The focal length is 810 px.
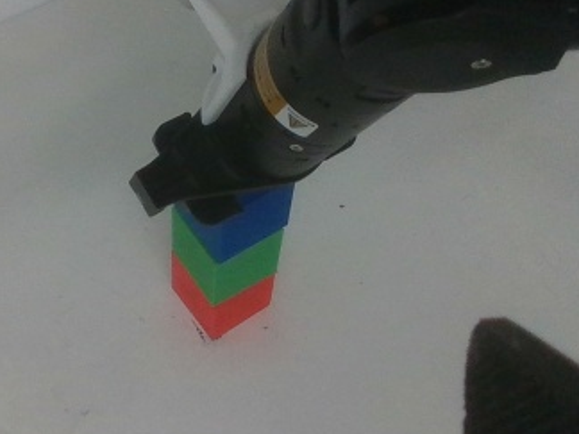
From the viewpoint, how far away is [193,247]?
0.488 meters

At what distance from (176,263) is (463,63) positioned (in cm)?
33.8

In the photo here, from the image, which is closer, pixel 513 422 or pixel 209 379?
pixel 513 422

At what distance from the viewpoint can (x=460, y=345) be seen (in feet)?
1.839

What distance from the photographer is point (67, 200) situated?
23.86 inches

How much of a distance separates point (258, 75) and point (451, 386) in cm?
31.2

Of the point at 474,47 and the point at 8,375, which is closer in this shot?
the point at 474,47

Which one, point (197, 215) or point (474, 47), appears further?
point (197, 215)

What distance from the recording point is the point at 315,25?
0.822 ft

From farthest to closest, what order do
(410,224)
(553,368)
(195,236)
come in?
(410,224), (195,236), (553,368)

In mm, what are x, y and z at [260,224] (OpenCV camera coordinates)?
(-17, 4, 465)

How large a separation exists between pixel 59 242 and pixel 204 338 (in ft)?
0.438

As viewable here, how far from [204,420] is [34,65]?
0.352m

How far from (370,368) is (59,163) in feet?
0.936

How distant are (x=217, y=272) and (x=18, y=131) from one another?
26.1cm

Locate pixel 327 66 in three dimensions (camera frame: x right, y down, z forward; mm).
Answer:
(12, -47, 255)

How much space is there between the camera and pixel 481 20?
8.42 inches

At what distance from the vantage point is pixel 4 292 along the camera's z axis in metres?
0.559

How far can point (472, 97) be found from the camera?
688 mm

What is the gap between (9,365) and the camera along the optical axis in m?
0.529

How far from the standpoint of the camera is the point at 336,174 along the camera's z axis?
2.084 ft

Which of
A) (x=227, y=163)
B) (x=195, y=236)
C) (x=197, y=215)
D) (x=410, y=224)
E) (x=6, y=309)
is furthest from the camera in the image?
(x=410, y=224)

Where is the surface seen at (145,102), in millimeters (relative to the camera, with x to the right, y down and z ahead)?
(-120, -96, 666)
